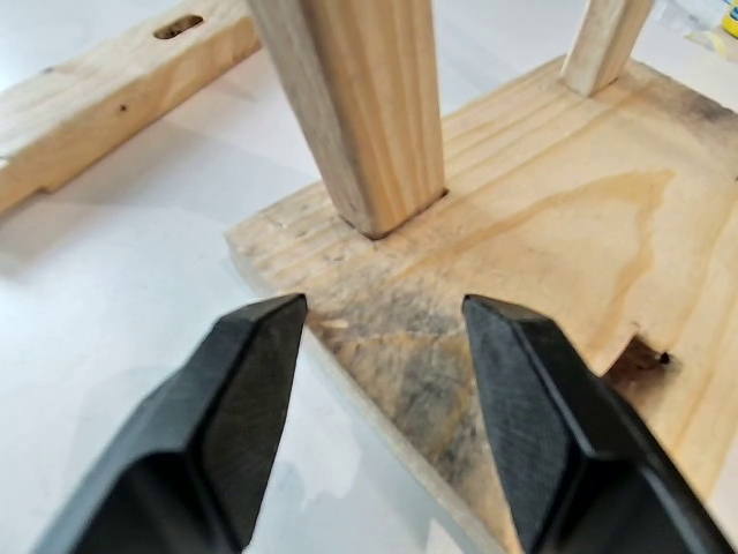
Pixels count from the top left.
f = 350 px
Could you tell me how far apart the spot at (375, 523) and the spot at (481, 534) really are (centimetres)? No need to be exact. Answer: around 3 cm
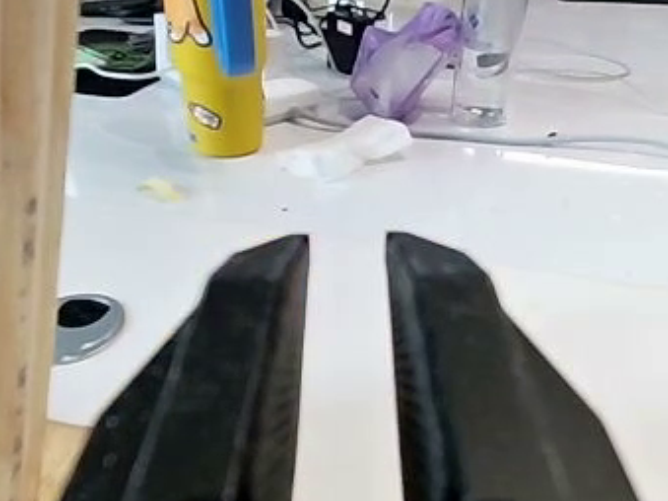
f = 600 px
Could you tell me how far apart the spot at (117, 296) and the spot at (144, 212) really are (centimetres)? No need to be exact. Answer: around 11 cm
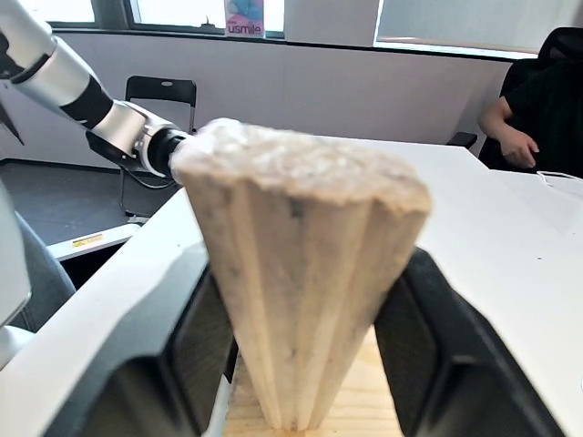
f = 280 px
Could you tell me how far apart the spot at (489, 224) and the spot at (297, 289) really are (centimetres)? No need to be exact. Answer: around 54 cm
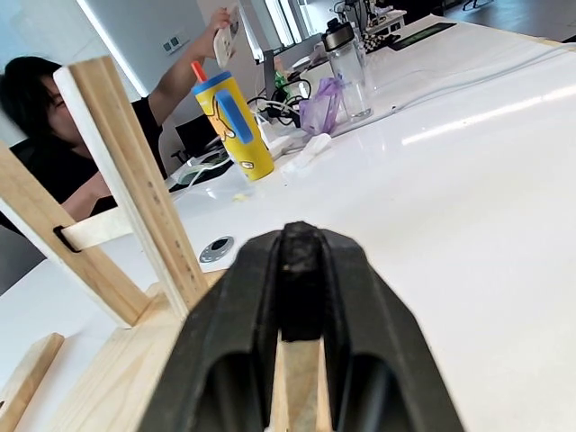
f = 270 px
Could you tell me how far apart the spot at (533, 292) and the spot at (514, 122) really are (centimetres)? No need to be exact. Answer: around 27 cm
